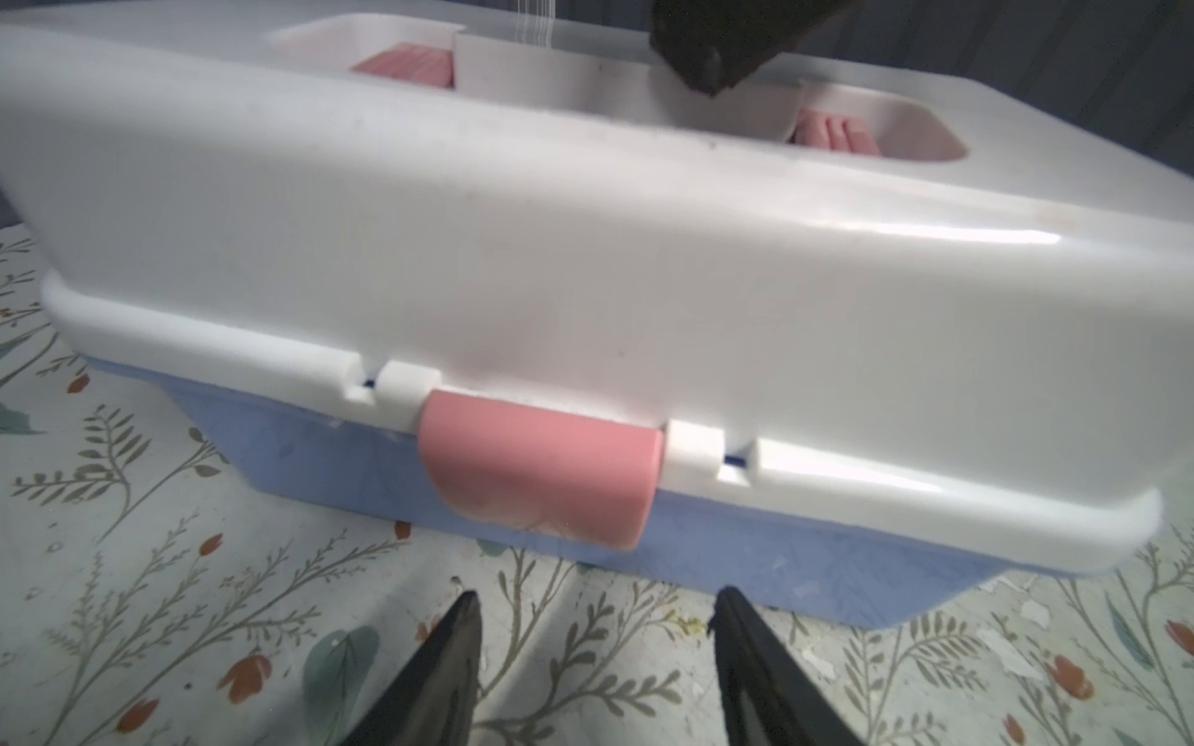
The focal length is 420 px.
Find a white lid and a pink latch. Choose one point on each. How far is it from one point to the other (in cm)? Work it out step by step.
White lid: at (582, 258), depth ≈ 6.8 cm
Pink latch: at (540, 477), depth ≈ 7.9 cm
Difference across the image ≈ 3.7 cm
Depth difference = 7.9 − 6.8 = 1.1 cm
Straight-line distance = √(difference across the image² + depth difference²) = √(3.7² + 1.1²) = 3.9 cm
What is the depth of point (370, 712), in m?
0.063
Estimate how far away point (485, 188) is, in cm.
6.4
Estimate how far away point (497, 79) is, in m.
0.112
